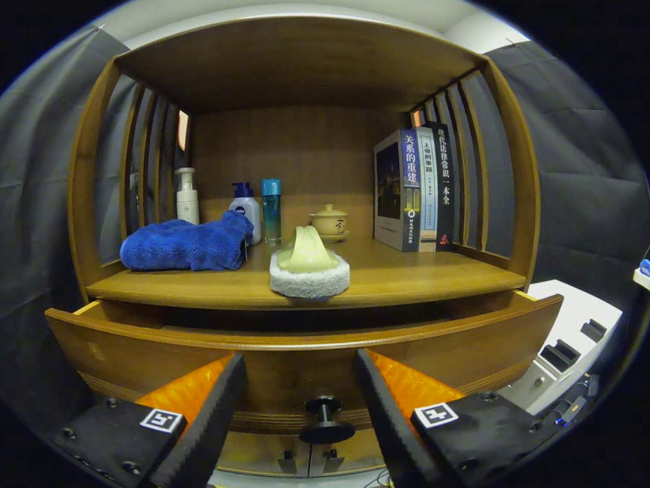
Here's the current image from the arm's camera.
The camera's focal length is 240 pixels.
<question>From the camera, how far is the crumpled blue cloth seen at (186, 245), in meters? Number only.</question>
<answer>0.256</answer>
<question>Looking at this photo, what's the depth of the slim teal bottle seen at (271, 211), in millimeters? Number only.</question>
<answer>479</answer>
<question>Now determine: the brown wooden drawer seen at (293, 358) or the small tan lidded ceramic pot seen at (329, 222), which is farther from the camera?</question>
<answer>small tan lidded ceramic pot</answer>
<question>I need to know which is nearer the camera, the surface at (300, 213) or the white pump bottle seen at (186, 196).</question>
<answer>white pump bottle seen at (186, 196)</answer>
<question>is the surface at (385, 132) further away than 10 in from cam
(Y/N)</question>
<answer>Y.</answer>
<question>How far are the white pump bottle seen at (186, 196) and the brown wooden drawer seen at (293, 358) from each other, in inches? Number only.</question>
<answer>17.5</answer>
